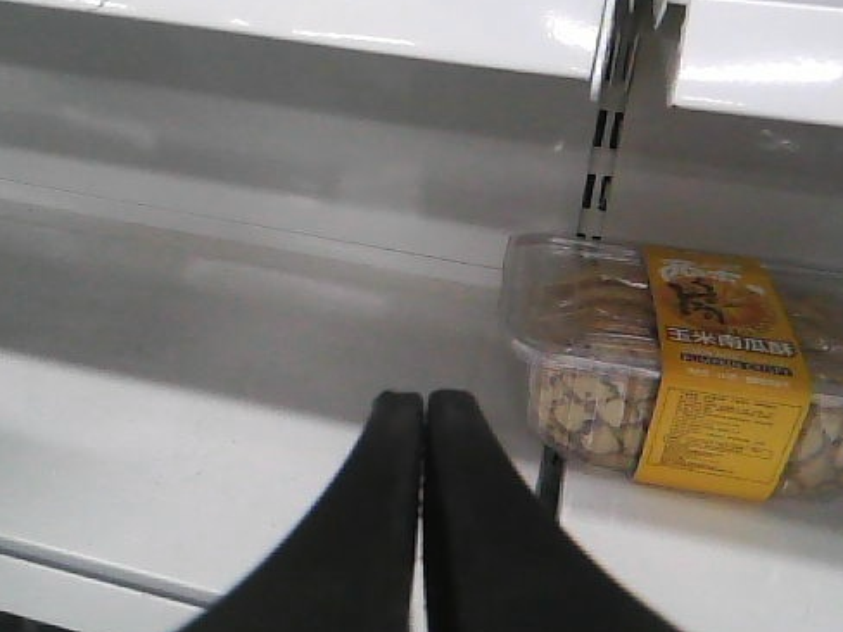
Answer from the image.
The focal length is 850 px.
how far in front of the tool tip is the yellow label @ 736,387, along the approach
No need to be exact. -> 28 centimeters
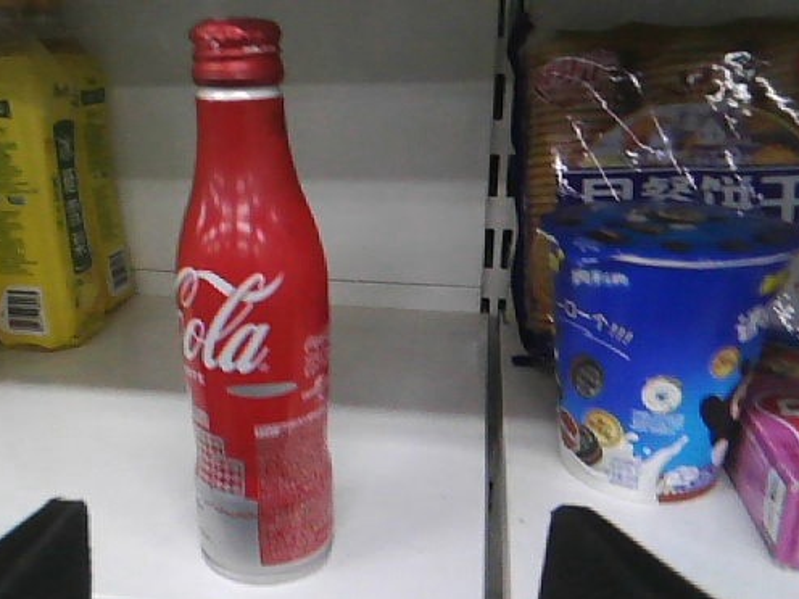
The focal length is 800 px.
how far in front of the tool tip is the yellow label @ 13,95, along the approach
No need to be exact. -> 38 centimeters
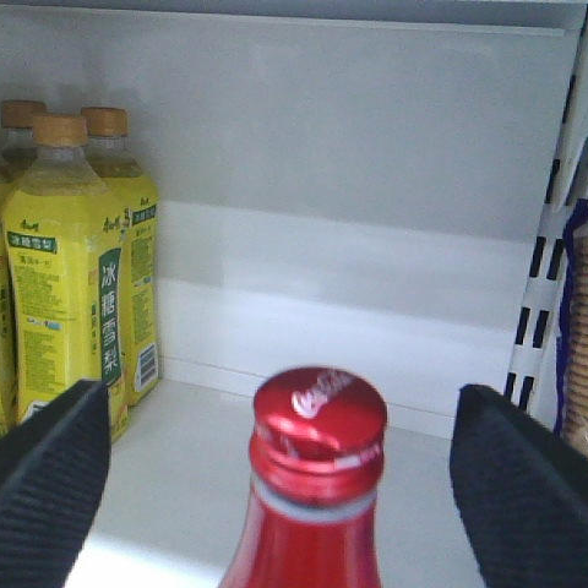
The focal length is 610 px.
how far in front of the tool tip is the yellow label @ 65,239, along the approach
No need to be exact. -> 23 centimeters
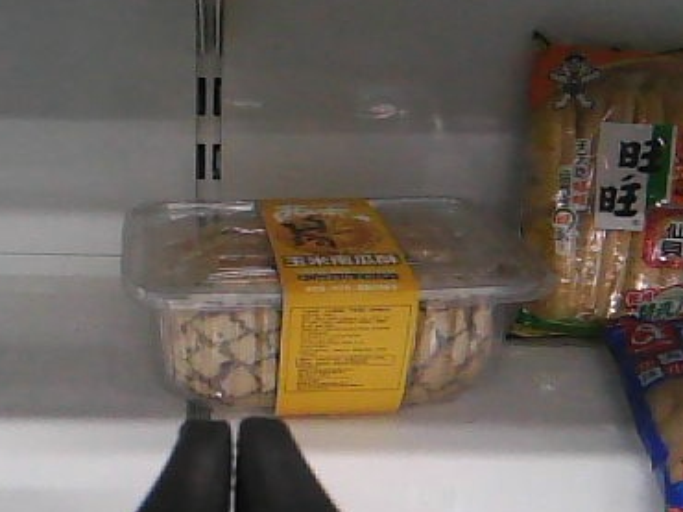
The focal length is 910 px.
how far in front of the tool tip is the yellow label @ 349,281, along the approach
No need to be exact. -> 35 centimeters
